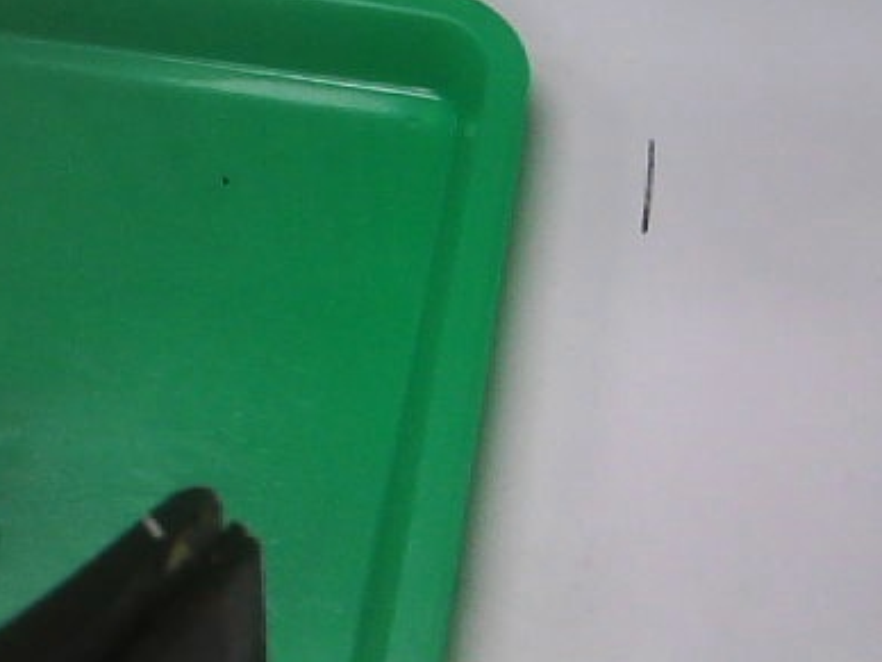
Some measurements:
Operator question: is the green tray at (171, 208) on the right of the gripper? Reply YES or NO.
NO
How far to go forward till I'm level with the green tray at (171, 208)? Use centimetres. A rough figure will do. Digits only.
24
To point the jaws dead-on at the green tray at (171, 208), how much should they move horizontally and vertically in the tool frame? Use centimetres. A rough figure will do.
left: 13, down: 4
